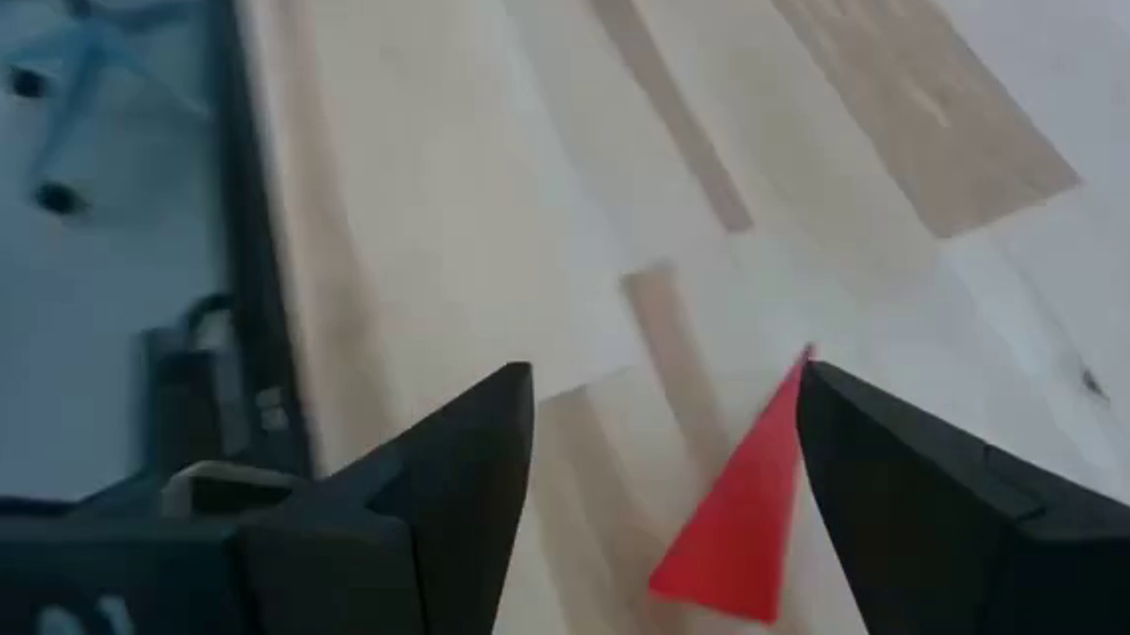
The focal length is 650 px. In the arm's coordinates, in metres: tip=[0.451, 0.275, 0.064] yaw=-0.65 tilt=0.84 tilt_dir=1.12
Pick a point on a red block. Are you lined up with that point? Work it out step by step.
Red block: at (717, 572)
Spot straight below the gripper: (702, 464)
Gap right in the picture ~ 0.002 m
Gap up in the picture ~ -0.026 m
Picture right, in the arm's axes = (cos(yaw), sin(yaw)) = (cos(-0.65), sin(-0.65)) = (0.796, -0.605)
Picture up, in the arm's axes = (-sin(yaw), cos(yaw)) = (0.605, 0.796)
Move = gap right * picture right + gap up * picture up = 0.002 * (0.796, -0.605) + (-0.026) * (0.605, 0.796) = (-0.014, -0.022) m
Goal = tip + move = (0.451, 0.275) + (-0.014, -0.022) = (0.437, 0.253) m
Length of the move = sqrt((-0.014)**2 + (-0.022)**2) = 0.026 m
Lined up (within 0.02 m)? 0.026 >= 0.02, so no
